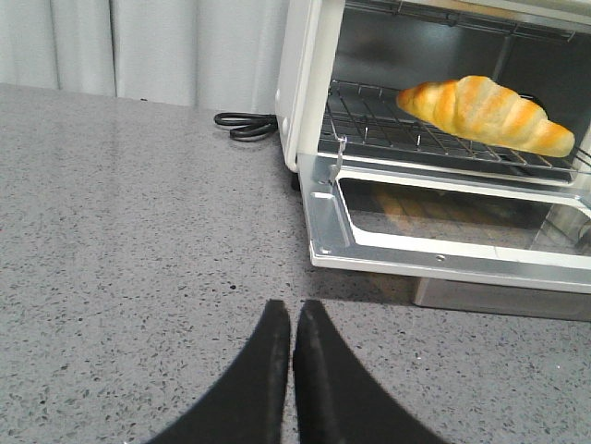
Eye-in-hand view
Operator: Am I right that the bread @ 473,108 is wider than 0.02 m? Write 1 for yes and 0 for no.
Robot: 1
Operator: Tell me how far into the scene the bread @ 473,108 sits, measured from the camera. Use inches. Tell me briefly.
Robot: From the viewpoint of this photo, the bread @ 473,108 is 15.3 in away.
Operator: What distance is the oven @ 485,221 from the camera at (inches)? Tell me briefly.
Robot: The oven @ 485,221 is at a depth of 17.1 in.
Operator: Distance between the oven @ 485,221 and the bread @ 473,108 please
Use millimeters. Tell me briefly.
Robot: The real-world distance between the oven @ 485,221 and the bread @ 473,108 is approximately 112 mm.
